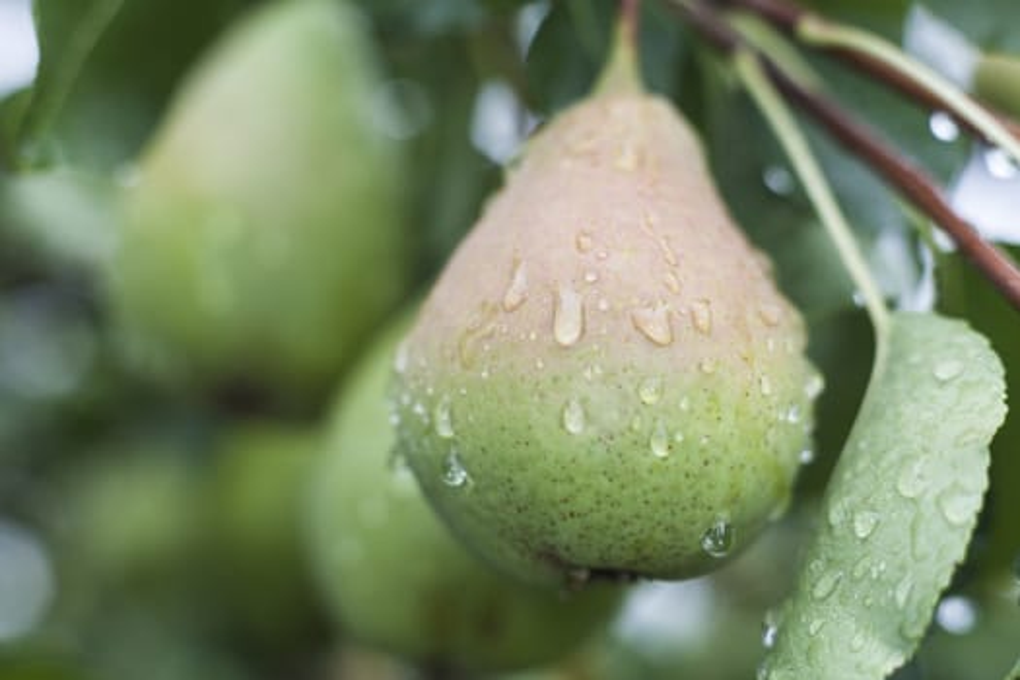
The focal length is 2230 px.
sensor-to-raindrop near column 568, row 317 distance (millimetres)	332
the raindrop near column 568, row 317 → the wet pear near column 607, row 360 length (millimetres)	9
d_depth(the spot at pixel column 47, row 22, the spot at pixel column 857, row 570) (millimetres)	92
